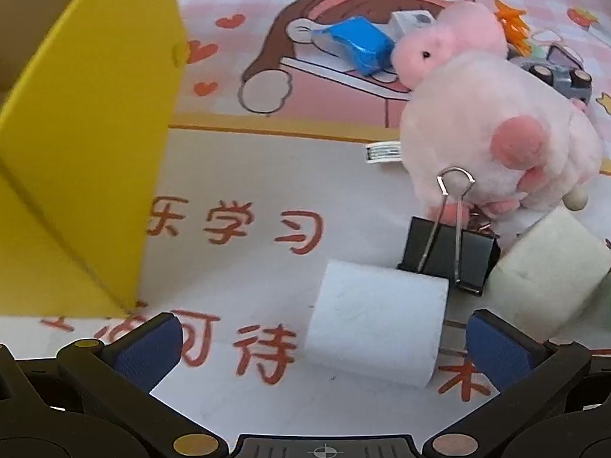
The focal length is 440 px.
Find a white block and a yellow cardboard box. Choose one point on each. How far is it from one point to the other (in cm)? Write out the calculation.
White block: pixel (377, 322), depth ≈ 16.2 cm
Yellow cardboard box: pixel (11, 108), depth ≈ 10.5 cm
Difference in the image plane ≈ 13.5 cm
Depth difference = 16.2 - 10.5 = 5.7 cm
Total distance = √(difference in the image plane² + depth difference²) = √(13.5² + 5.7²) = 14.7 cm
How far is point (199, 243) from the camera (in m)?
0.21
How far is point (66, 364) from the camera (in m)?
0.08
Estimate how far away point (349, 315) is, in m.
0.16
